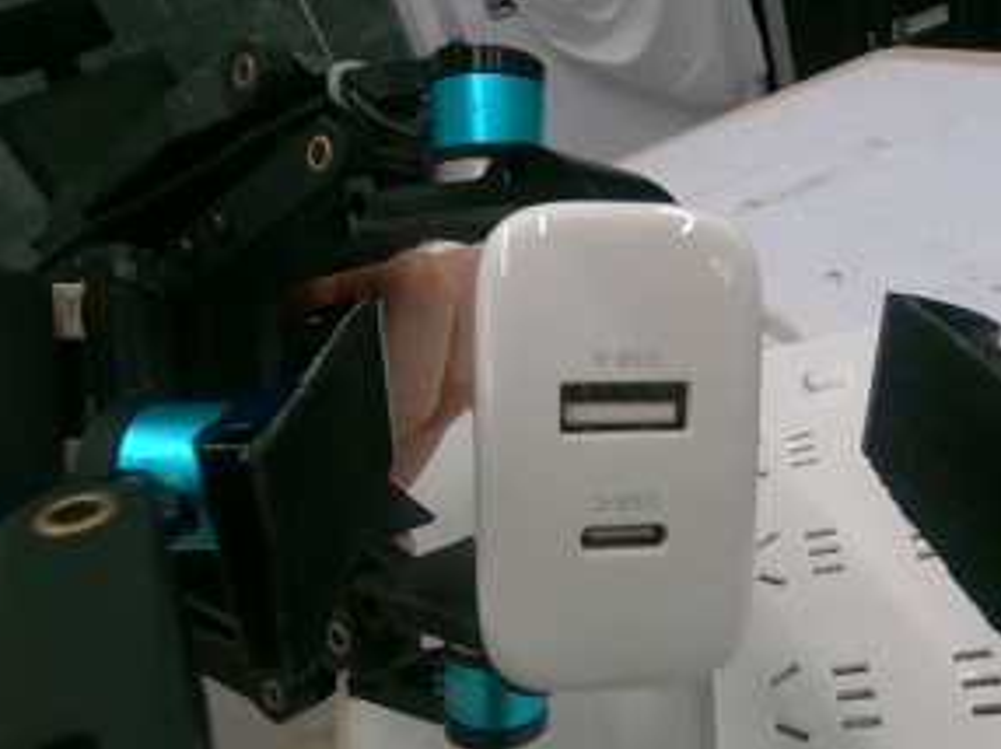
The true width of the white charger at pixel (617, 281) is 2.2 centimeters.
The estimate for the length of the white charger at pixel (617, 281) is 3.9 centimeters.
